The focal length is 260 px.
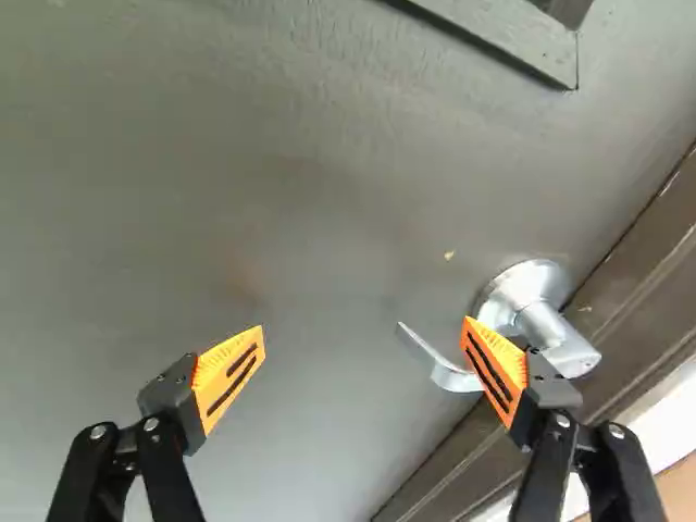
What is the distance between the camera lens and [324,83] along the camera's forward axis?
120 mm

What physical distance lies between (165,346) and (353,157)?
17.9cm

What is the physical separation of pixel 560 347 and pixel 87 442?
25.6cm

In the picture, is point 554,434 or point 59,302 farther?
point 59,302

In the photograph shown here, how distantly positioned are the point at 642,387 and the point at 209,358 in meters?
0.325

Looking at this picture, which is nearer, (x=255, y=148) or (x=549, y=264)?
(x=255, y=148)

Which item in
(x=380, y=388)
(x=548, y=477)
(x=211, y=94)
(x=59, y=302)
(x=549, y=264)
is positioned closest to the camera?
(x=548, y=477)

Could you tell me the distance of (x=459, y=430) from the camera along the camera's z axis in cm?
36.2

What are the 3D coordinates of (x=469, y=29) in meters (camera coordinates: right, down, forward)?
(0.050, -0.107, 0.113)

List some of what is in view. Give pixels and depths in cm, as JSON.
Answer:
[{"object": "silver lever handle", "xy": [568, 346], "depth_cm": 17.8}]

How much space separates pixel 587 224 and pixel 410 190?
0.158m

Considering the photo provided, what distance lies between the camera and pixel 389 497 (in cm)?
49.0

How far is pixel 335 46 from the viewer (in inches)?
4.47

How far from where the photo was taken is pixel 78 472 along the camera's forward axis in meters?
0.085

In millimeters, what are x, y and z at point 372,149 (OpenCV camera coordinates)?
(8, -66, 141)

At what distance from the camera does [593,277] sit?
0.237 m

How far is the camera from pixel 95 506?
3.07 inches

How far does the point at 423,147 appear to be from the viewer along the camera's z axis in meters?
0.146
